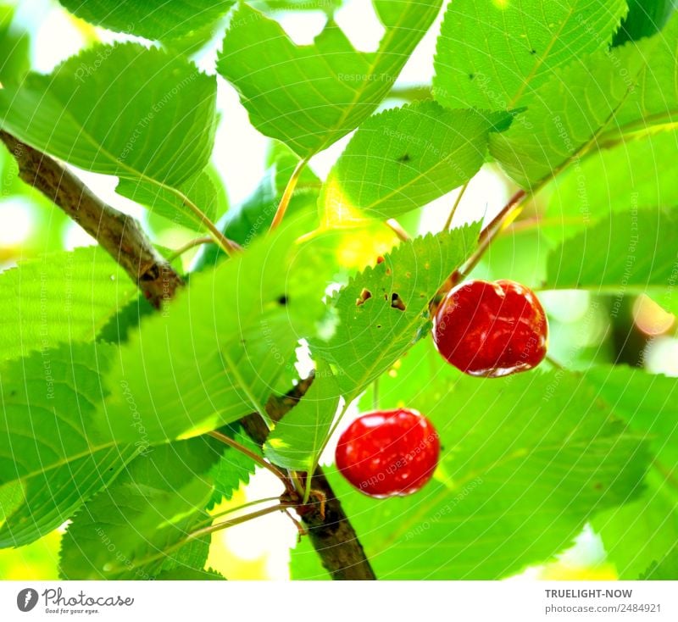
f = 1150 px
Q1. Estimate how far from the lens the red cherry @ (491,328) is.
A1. 23.6 cm

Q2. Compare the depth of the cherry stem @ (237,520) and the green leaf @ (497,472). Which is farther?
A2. the green leaf

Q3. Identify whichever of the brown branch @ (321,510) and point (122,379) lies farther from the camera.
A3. the brown branch @ (321,510)

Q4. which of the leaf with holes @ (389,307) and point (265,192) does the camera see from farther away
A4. point (265,192)

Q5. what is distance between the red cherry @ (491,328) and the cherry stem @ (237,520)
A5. 6.5 cm

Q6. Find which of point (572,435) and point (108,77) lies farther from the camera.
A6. point (572,435)

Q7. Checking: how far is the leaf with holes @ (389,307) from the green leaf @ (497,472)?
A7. 8.9 cm

